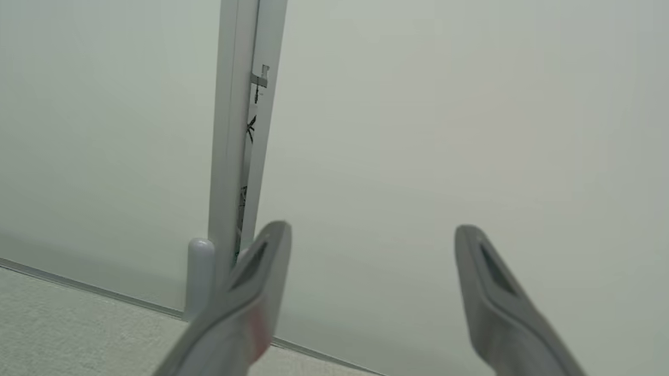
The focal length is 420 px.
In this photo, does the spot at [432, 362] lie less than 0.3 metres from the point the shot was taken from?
no
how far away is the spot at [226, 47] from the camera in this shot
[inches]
18.2 inches, roughly.
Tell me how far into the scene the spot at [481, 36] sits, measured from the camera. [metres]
Depth: 0.410 metres.
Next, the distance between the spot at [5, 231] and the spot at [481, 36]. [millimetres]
~684 millimetres
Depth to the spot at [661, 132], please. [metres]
That's 0.416 metres.
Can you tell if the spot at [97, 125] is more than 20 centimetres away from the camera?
yes
